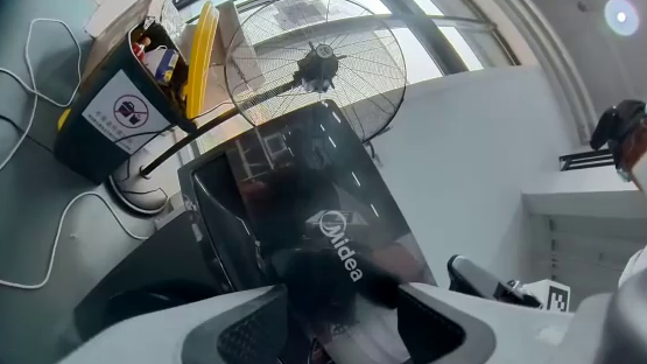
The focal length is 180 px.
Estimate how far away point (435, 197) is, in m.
1.059
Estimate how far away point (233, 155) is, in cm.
9.9
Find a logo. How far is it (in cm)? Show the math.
Pixel: (333, 223)
Opposite edges: (329, 210), (346, 269)
Apparent size = √((346 - 329)² + (269 - 210)²) = 61 px
True size ≈ 3.5 cm
Distance from the camera = focal length × true size / apparent size = 180 × 3.5 / 61 = 10.3 cm
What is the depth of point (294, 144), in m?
0.104
